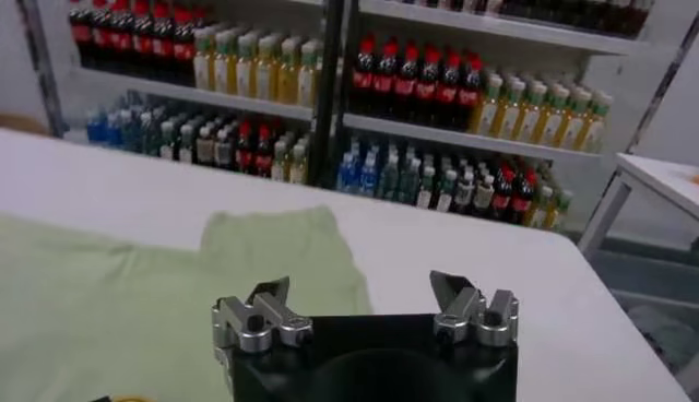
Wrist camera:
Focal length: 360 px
the spot at pixel column 225, row 294 camera range (inches)	13.9
foreground pick, the spot at pixel column 424, row 299 vs the spot at pixel column 523, row 128	spot at pixel column 424, row 299
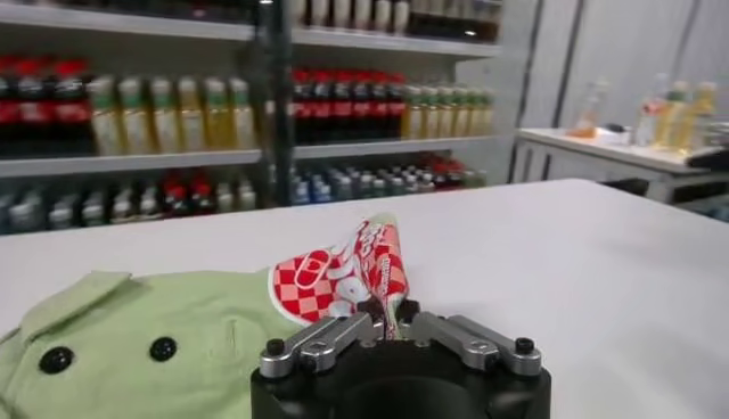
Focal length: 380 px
the spot at pixel column 30, row 273 camera range (inches)	13.6
foreground pick, the spot at pixel column 643, row 60 vs the spot at pixel column 382, row 136	spot at pixel column 382, row 136
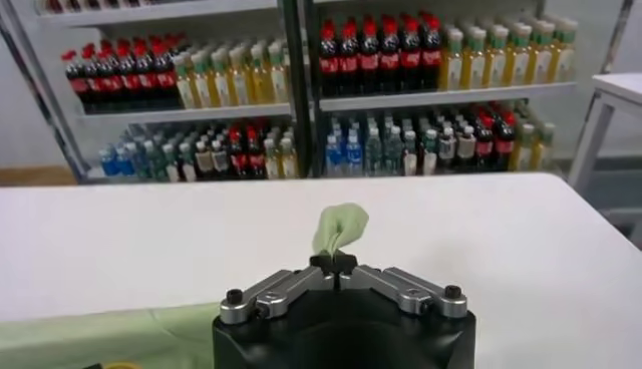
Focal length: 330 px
the spot at pixel column 70, row 126 camera range (inches)	79.0
